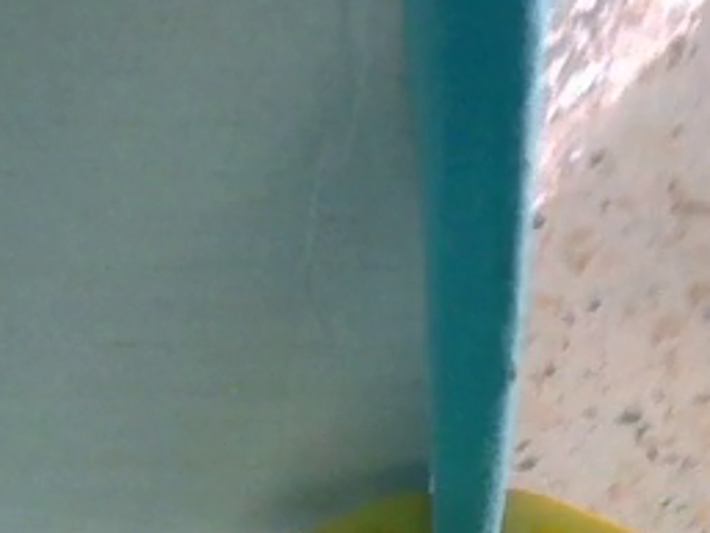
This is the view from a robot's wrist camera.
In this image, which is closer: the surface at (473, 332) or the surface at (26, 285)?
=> the surface at (473, 332)
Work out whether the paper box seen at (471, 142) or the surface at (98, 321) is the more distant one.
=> the surface at (98, 321)
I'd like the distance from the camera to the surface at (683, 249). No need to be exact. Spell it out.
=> one hundred twenty-three millimetres
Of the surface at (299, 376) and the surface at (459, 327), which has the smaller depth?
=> the surface at (459, 327)
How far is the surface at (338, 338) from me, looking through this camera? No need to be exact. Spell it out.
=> one hundred fourteen millimetres
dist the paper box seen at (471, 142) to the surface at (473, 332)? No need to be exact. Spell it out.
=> twelve millimetres
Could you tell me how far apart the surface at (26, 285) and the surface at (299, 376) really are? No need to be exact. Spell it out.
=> twenty-nine millimetres
